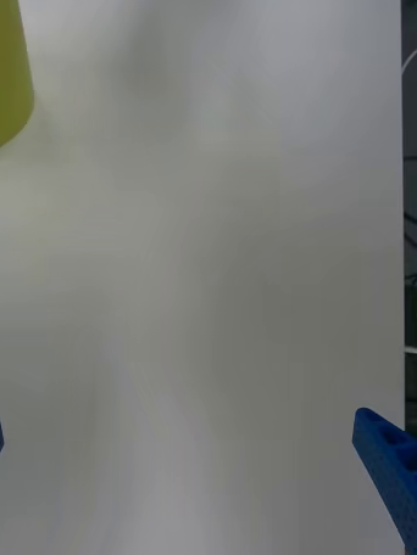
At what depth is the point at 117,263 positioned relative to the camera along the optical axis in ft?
1.58

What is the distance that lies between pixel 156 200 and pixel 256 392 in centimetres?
22.8

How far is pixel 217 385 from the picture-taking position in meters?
0.44

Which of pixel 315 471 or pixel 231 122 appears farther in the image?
pixel 231 122

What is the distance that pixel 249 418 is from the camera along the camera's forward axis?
43.4 cm

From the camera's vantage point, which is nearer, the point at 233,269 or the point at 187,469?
the point at 187,469

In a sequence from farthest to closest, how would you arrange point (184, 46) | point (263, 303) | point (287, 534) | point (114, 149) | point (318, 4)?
point (318, 4) > point (184, 46) > point (114, 149) > point (263, 303) > point (287, 534)

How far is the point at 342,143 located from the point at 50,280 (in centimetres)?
37.2

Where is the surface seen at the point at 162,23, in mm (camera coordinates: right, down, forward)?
(-61, -335, 634)

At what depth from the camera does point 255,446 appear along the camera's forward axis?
42.5 centimetres

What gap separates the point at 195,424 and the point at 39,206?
276 mm

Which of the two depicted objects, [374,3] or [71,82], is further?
[374,3]

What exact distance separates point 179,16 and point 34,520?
618 mm

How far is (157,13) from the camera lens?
25.26 inches

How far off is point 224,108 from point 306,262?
0.22m

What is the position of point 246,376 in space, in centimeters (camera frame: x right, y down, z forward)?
(3.6, 9.3, 45.0)

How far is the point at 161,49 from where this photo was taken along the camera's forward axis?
61.4 cm

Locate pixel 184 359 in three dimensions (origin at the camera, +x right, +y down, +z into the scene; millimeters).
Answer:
(-23, 78, 450)

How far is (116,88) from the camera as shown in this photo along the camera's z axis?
0.58 meters

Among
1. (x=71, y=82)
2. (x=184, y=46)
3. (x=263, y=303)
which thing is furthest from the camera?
(x=184, y=46)

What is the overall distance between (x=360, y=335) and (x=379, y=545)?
0.19 metres

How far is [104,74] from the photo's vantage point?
58.6 cm

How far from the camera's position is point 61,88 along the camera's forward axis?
0.57 metres
